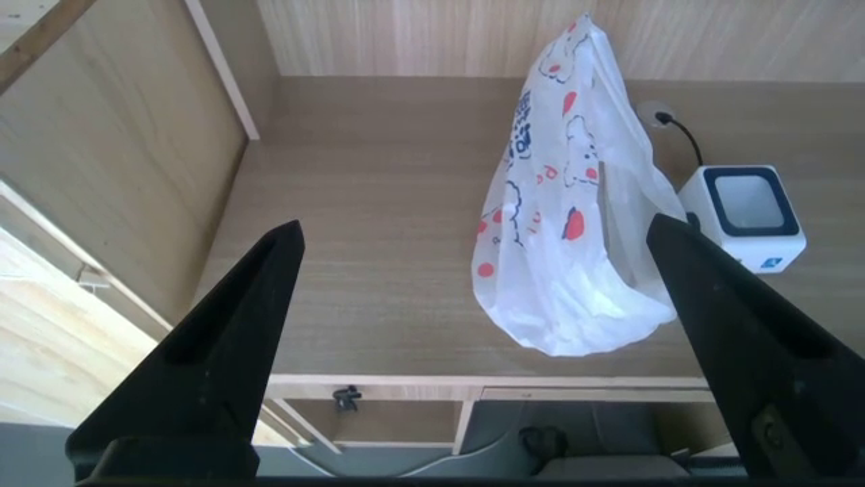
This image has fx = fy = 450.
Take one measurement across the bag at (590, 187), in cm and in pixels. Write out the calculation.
Physical size ~ 21.0 cm
Endpoints: (494, 178), (676, 196)
Size in the image = sqrt((676 - 494)**2 + (196 - 178)**2) = 183 px
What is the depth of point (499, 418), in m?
1.113
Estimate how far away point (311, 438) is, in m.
1.066
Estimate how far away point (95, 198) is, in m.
0.377
